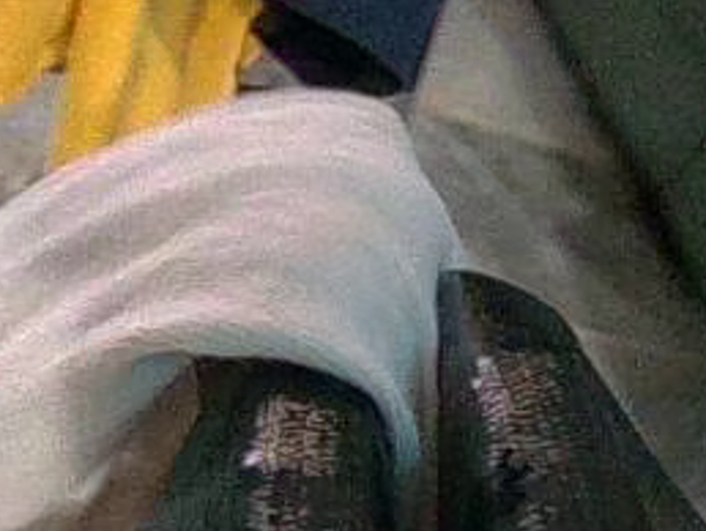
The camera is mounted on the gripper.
Find the distance between the white cloth located at column 61, row 400 and the camera. Answer in centimeters. Roughly is fine.
I'd estimate 9 cm.
Guess how far the point at column 220, row 130 is from the lens. Answer in centimeters. Roughly is fine.
Around 12 cm.
Please report the distance between the lens and the point at column 562, row 414. Answer in centimeters. Roughly is fine.
About 7 cm from the camera.
Give the depth of the point at column 313, row 160 relative to the camera. Answer in centimeters. Roughly is fine.
Approximately 11 cm.
Which lies at the greater depth: the point at column 346, row 4 or the point at column 351, row 299?
Farther: the point at column 346, row 4
Determine the distance from the point at column 346, row 4 to the white cloth located at column 61, row 400. Answer in centimeters. Roughly is fine.
It's about 36 cm.
Report the depth value at the point at column 83, row 67. Answer in centimeters. Roughly is fine.
It's 45 cm away.
Could you estimate how far the point at column 351, row 198 is from the camera (centimeters)? Roughly is fine.
Around 10 cm.
